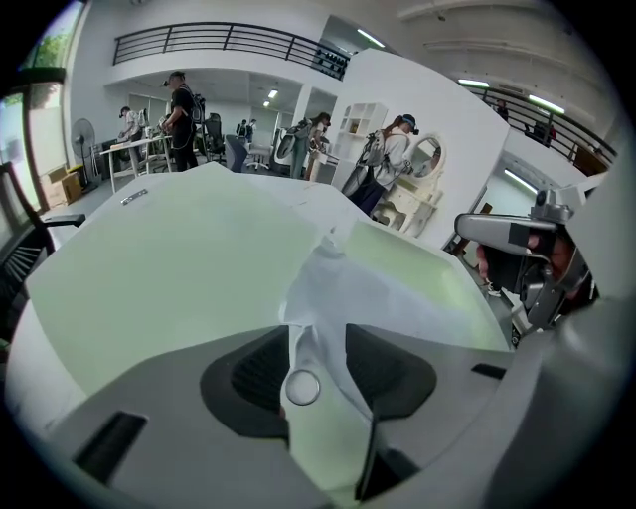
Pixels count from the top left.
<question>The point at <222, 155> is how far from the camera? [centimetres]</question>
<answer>290.9</answer>
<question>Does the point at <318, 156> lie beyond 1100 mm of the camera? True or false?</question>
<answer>True.</answer>
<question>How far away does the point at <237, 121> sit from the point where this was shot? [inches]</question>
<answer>172.4</answer>
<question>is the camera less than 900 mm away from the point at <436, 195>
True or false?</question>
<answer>False.</answer>
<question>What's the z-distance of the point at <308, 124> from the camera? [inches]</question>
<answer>79.7</answer>
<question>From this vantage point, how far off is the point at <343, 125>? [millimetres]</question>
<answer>2623</answer>
